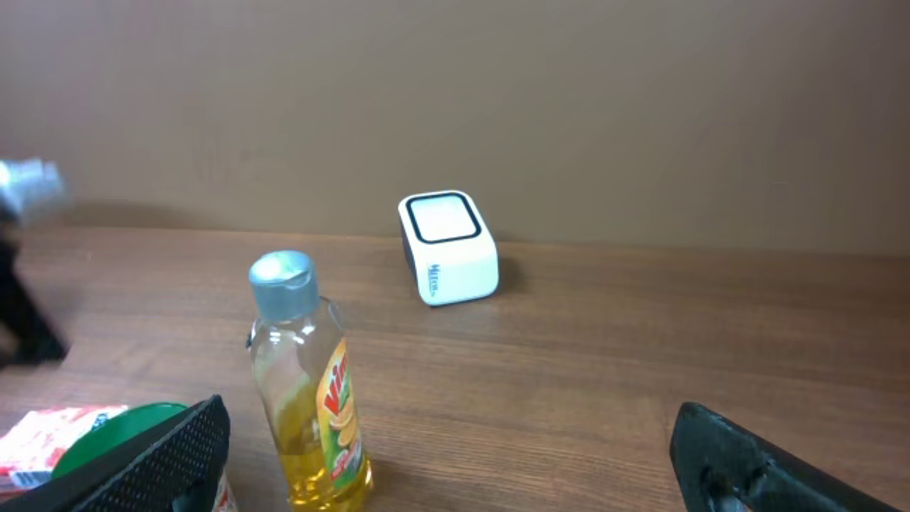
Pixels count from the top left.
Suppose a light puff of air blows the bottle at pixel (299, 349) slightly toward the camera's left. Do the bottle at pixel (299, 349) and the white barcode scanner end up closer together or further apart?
further apart
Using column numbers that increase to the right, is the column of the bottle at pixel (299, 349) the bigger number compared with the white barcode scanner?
no
